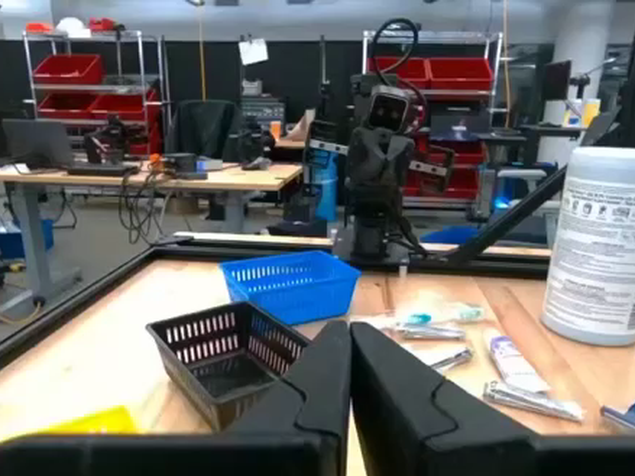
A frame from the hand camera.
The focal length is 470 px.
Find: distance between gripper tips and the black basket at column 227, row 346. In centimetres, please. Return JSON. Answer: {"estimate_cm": 39.7}
